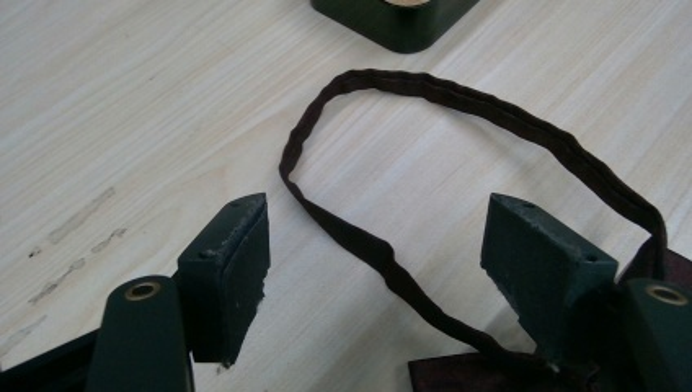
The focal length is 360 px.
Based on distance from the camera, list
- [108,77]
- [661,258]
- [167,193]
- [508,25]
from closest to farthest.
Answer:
[661,258], [167,193], [508,25], [108,77]

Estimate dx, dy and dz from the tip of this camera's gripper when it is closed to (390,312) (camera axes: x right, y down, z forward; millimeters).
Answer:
(9, 40, 30)

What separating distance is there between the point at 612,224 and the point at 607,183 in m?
0.018

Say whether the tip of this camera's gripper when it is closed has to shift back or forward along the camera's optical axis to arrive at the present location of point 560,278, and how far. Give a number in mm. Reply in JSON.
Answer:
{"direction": "back", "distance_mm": 41}

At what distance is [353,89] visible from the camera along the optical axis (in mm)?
195

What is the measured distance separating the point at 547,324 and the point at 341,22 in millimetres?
202

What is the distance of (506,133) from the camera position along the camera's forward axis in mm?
173

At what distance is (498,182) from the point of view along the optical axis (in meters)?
0.163

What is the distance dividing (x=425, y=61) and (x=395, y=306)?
0.443 ft

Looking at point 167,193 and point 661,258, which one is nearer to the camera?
point 661,258

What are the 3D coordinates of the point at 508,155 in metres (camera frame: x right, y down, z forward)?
(0.077, -0.019, 0.168)

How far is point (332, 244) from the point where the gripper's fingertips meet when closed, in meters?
0.050

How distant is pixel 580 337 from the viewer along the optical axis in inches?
2.80

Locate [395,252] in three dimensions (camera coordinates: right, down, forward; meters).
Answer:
(0.021, 0.024, 0.154)

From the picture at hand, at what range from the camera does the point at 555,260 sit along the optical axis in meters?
0.074

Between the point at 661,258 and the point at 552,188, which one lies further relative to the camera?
the point at 552,188

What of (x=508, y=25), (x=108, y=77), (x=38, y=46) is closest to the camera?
(x=508, y=25)

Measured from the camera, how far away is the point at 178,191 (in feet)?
0.596

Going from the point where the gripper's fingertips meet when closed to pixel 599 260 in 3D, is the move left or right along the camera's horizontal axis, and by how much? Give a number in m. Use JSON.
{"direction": "right", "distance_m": 0.039}

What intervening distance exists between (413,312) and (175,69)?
0.660 feet

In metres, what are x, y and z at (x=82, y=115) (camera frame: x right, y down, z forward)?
(-0.161, -0.050, 0.215)

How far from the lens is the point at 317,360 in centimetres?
13.9

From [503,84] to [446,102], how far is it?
0.107 feet

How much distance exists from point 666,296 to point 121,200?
0.213 meters

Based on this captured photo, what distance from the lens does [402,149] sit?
176 millimetres

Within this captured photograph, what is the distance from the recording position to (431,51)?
7.95 inches

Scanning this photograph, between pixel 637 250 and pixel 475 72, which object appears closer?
pixel 637 250
